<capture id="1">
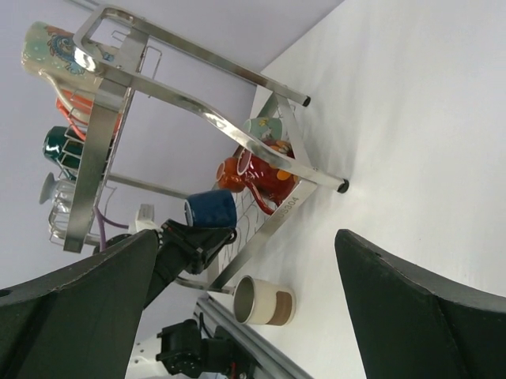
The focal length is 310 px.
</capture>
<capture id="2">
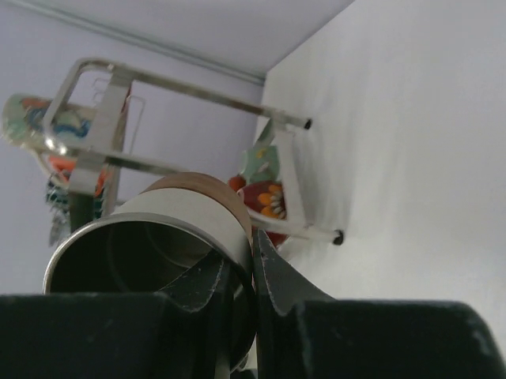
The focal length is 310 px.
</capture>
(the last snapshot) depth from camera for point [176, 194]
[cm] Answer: 12.4 centimetres.
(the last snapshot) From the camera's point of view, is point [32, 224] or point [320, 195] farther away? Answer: Point [32, 224].
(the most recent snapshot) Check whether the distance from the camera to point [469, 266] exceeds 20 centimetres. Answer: Yes.
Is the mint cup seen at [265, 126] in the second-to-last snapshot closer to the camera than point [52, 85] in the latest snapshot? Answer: Yes.
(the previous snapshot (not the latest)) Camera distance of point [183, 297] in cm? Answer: 92.6 centimetres.
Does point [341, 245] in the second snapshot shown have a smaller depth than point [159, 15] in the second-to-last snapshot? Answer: Yes.
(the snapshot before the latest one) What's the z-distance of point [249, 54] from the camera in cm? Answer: 93.3 centimetres.
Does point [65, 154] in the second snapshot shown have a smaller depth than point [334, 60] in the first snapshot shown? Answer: Yes.
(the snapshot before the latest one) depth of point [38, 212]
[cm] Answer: 76.6 centimetres.
